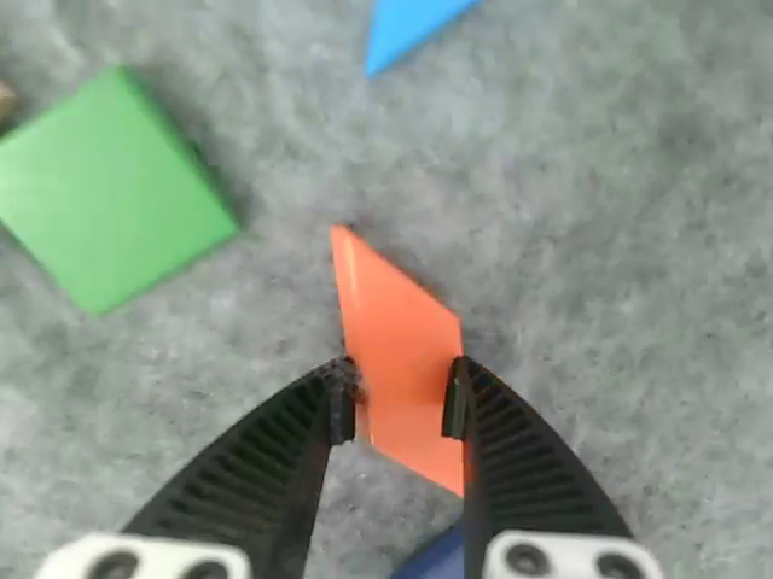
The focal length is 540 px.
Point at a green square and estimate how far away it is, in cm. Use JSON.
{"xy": [109, 222], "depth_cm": 10.4}
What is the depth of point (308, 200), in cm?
11.6
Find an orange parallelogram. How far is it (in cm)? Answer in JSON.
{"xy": [399, 333], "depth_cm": 12.1}
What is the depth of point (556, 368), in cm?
13.4
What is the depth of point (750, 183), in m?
0.125
